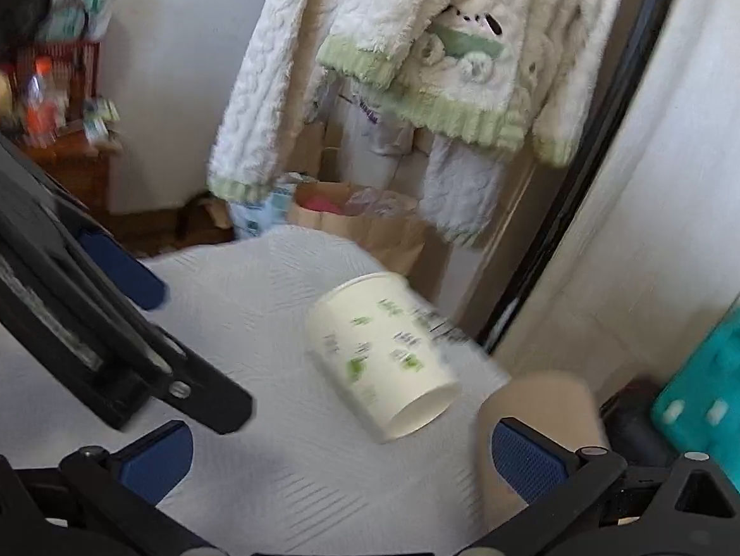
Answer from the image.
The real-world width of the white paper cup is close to six centimetres.
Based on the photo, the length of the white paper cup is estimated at ten centimetres.
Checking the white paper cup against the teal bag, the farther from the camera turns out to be the teal bag.
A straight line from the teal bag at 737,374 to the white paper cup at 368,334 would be sixty centimetres long.
